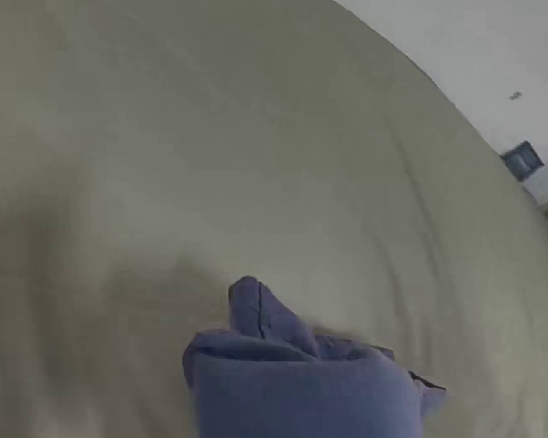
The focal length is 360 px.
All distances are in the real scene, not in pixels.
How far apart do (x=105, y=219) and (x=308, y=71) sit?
0.335 m

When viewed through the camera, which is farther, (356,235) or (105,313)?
(356,235)

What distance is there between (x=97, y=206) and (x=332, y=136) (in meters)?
0.260

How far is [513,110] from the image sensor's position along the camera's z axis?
106.7cm

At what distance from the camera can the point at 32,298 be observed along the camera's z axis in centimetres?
14.9

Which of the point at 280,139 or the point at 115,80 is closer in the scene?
the point at 115,80

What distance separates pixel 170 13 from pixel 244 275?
0.292 metres

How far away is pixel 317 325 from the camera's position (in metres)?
0.238

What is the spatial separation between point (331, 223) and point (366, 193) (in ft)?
0.259

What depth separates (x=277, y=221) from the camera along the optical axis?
26.6 centimetres

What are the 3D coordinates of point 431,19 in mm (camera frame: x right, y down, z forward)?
(420, -599, 889)

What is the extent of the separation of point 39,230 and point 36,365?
0.069 metres

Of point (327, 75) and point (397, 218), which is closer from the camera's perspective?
point (397, 218)

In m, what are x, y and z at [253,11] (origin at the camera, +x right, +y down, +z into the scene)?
(-0.031, -0.288, 0.454)

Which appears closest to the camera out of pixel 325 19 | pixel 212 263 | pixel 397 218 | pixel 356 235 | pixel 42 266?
pixel 42 266

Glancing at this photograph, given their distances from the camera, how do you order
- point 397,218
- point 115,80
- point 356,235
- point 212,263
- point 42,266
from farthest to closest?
point 397,218 > point 356,235 > point 115,80 > point 212,263 > point 42,266

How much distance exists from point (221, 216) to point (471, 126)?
42.52 inches

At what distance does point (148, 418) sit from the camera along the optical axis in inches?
5.88

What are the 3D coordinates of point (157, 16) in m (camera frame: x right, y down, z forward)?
(-0.115, -0.209, 0.323)

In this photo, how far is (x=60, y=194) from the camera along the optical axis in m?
0.182

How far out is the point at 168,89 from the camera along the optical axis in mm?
273

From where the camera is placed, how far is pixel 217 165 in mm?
260

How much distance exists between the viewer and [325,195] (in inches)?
12.51
